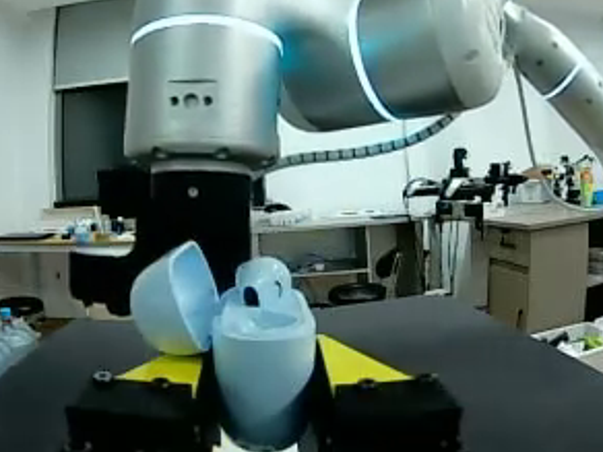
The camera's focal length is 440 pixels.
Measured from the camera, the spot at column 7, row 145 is 8.3 ft away.
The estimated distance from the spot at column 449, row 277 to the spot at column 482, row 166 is 3.3 ft.
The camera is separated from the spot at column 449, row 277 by 8.3 ft.
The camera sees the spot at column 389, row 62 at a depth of 0.8 ft.
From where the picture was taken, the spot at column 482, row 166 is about 9.9 ft away.
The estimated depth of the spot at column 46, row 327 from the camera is 8.4 ft.
